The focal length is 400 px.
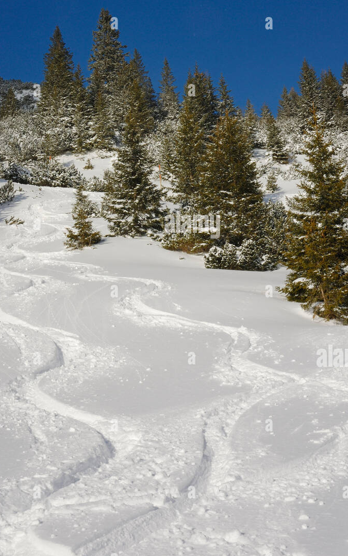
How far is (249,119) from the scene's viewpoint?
192ft

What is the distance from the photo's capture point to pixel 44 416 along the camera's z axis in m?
5.72

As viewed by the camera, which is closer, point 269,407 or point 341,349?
point 269,407

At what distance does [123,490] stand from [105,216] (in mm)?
19006

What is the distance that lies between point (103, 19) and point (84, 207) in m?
55.4

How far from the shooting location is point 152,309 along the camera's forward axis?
33.5ft

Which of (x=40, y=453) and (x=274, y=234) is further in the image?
(x=274, y=234)

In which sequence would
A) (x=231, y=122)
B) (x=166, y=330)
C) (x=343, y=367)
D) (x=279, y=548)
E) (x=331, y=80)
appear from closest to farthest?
1. (x=279, y=548)
2. (x=343, y=367)
3. (x=166, y=330)
4. (x=231, y=122)
5. (x=331, y=80)

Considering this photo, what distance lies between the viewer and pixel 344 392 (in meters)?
5.91

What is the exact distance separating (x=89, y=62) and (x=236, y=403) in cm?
6980

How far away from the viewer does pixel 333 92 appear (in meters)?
62.1

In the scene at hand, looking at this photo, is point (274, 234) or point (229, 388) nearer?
point (229, 388)

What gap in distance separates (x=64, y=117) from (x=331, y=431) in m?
48.8

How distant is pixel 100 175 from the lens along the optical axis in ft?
119

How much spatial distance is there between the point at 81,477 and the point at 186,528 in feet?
4.48

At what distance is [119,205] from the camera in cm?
2141

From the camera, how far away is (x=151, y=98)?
6467 centimetres

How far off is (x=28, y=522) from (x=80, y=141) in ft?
142

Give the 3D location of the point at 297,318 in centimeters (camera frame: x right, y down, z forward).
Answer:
(309, 100, 990)

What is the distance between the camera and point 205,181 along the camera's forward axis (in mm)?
18023

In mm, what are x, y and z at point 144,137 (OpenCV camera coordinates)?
(-3537, -16689, 46190)

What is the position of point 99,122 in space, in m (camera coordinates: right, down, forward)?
(-8.13, -17.13, 42.80)

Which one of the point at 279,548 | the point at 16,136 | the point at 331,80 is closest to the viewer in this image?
the point at 279,548
